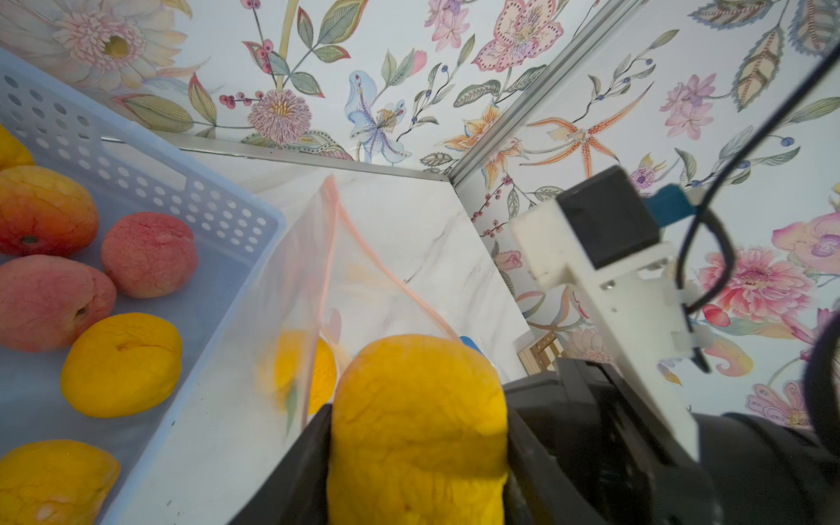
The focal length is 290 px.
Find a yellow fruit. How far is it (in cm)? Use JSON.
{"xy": [418, 453], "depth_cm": 7.7}
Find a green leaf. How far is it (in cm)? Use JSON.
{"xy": [474, 92], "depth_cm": 59.3}
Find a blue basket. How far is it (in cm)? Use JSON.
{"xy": [71, 121], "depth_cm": 22.8}
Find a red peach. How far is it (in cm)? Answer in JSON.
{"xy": [150, 254], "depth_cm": 23.5}
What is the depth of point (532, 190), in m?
0.69
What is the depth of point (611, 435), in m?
0.11
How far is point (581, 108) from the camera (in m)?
0.60
